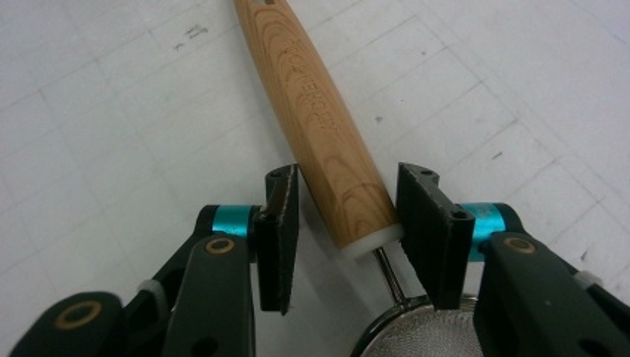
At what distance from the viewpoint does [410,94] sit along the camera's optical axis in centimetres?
12.5

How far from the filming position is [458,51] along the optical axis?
0.130 m

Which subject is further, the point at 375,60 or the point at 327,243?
the point at 375,60

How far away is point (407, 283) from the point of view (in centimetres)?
10.5

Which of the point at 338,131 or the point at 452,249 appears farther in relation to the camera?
the point at 338,131

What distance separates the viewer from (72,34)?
13.4 cm

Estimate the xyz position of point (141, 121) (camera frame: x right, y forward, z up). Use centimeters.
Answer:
(-6.6, 12.3, 2.2)

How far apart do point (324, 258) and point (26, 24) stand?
158mm

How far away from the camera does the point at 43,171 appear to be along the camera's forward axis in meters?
0.117

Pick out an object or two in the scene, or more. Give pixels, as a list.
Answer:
- small mesh strainer [427, 330]

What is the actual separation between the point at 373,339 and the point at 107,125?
121 millimetres

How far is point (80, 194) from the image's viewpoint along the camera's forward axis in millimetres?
115

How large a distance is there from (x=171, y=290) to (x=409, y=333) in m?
0.068

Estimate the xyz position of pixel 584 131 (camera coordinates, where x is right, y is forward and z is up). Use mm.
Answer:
(101, 119, 17)

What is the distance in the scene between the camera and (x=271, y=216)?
0.230ft

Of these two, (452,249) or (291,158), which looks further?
(291,158)

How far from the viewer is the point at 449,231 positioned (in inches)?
2.61

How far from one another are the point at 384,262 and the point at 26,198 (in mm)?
128
